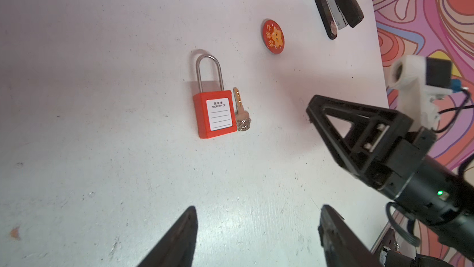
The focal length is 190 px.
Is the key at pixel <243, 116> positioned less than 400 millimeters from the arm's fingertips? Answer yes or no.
Yes.

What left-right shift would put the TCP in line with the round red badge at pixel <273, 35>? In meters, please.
Right: 0.026 meters.

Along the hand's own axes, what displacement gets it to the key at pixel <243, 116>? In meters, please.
Left: 0.018 meters, down: 0.031 meters, forward: 0.157 meters.

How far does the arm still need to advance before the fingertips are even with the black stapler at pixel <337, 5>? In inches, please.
About 14.8 inches.

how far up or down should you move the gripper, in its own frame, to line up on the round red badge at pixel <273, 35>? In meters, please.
Up: 0.050 meters.

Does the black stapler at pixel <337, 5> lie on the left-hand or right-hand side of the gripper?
Right.

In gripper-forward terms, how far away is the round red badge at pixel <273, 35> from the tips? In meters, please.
About 0.251 meters.

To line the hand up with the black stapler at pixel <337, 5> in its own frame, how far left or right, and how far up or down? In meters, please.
Right: 0.167 meters, up: 0.089 meters.

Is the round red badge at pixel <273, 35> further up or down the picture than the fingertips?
Up.

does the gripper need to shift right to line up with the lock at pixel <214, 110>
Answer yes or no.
No.

